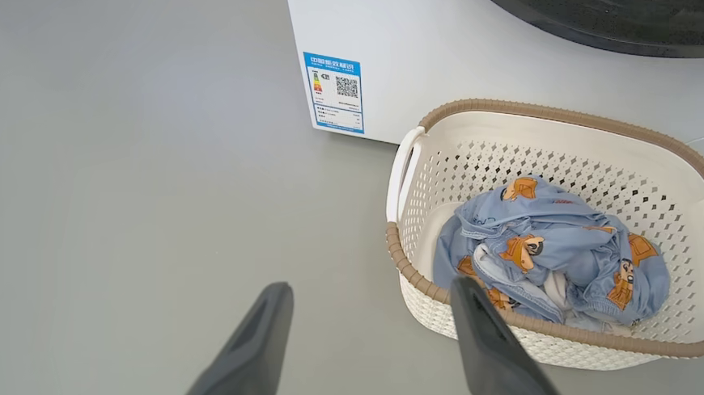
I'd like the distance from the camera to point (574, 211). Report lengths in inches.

Approx. 14.2 in.

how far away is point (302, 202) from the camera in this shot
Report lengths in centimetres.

Approx. 49.3 cm.

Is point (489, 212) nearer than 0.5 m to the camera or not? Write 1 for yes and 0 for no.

1

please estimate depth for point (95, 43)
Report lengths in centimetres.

Approx. 69.2 cm.

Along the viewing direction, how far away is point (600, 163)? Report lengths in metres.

Approx. 0.385 m.

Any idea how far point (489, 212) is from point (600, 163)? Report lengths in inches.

Approx. 4.9 in.

